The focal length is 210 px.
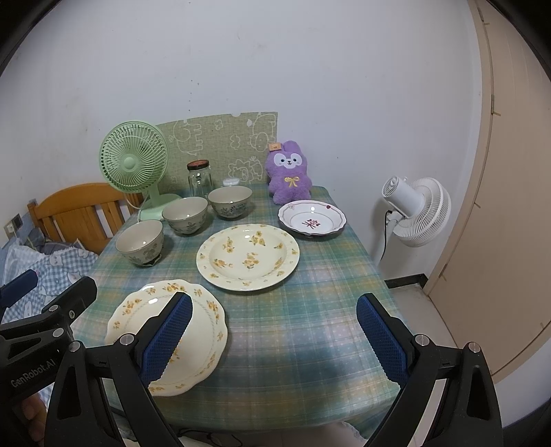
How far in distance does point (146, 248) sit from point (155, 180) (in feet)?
0.84

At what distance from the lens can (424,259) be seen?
112.5 cm

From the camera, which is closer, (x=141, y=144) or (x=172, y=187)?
(x=141, y=144)

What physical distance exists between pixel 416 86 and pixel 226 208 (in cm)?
89.3

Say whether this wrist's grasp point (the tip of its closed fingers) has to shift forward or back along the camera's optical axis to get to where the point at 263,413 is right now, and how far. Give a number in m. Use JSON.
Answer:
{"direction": "forward", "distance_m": 0.072}

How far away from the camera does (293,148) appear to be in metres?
0.67

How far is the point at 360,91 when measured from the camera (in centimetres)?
59.2

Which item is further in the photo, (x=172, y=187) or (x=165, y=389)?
(x=172, y=187)

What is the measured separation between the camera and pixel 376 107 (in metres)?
0.63

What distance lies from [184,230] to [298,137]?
498 mm

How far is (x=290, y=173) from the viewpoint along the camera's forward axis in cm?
63.8

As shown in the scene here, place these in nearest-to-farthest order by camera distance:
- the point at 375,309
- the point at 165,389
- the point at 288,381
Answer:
the point at 375,309, the point at 165,389, the point at 288,381

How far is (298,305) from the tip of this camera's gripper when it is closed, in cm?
24.2

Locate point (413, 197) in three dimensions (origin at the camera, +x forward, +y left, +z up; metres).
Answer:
(0.636, -0.501, 0.135)

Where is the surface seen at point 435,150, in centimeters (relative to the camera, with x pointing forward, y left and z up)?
(71.8, -75.6, 39.8)

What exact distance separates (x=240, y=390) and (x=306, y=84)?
32.23 inches

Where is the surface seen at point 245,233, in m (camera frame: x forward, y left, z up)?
(0.492, 0.066, 0.005)

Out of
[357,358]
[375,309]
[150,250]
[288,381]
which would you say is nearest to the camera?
[375,309]

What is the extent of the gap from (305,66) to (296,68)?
3.2 centimetres

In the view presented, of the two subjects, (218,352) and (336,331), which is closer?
(218,352)

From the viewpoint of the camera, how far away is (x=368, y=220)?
917 millimetres

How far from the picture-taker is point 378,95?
1.953 ft

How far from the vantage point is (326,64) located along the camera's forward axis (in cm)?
53.4

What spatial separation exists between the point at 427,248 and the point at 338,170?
2.737 feet

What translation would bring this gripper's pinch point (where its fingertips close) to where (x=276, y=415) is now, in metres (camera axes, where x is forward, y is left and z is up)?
(0.069, -0.002, -0.194)

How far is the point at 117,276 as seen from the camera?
15.50 inches

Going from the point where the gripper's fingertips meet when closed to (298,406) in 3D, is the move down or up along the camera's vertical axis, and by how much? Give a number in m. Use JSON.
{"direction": "down", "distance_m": 0.187}
